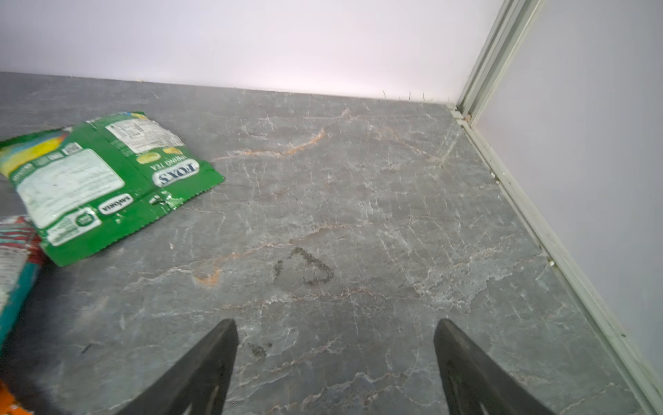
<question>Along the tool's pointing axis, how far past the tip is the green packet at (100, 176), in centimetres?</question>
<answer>12.8 cm</answer>
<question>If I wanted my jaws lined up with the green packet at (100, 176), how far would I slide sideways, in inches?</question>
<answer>left by 7.9 in</answer>
